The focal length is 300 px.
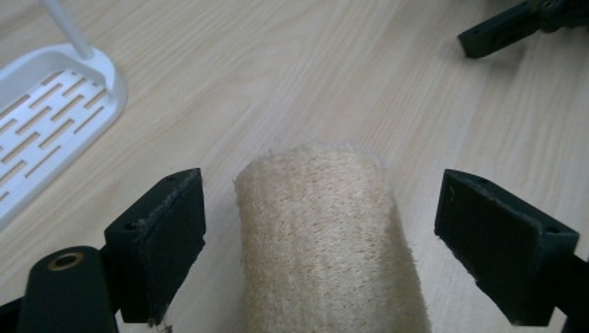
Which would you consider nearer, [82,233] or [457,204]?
[457,204]

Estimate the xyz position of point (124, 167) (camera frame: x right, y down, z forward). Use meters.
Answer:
(-0.093, 0.000, 0.164)

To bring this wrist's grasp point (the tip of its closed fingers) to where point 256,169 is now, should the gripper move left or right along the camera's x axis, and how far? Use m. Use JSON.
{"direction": "left", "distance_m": 0.023}

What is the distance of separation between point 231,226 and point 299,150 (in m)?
0.068

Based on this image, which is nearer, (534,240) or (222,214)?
(534,240)

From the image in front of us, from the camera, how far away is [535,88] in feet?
0.684

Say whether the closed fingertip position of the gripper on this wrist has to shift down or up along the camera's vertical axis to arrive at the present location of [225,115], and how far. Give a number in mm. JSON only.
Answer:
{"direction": "up", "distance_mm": 38}

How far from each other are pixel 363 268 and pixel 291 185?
3.4 cm

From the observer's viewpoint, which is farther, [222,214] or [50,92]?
[50,92]

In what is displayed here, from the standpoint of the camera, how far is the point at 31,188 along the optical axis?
15.2cm

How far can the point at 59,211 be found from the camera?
0.494 feet

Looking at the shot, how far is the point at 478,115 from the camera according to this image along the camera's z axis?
19.4 cm

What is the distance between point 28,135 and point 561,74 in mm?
349

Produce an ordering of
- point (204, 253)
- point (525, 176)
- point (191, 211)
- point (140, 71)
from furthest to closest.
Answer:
1. point (140, 71)
2. point (525, 176)
3. point (204, 253)
4. point (191, 211)

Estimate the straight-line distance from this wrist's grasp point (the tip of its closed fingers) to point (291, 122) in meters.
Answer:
0.079

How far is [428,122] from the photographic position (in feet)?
0.622

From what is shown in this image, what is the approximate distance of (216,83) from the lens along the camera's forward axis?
194 millimetres

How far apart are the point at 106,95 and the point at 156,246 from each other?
15.6 cm

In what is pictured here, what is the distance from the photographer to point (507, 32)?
191 mm

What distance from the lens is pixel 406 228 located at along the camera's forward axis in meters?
0.157

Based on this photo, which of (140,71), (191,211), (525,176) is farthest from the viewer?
(140,71)

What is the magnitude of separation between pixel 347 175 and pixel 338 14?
7.10 inches

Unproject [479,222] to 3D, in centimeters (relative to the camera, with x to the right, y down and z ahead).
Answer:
(4.8, 1.5, 7.8)

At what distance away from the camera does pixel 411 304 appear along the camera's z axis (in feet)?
0.284

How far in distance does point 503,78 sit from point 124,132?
0.829 feet

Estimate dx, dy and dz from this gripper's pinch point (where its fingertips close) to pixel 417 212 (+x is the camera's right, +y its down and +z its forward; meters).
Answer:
(0.056, 0.017, 0.047)

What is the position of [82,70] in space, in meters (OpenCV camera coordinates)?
(-0.130, -0.060, 0.184)
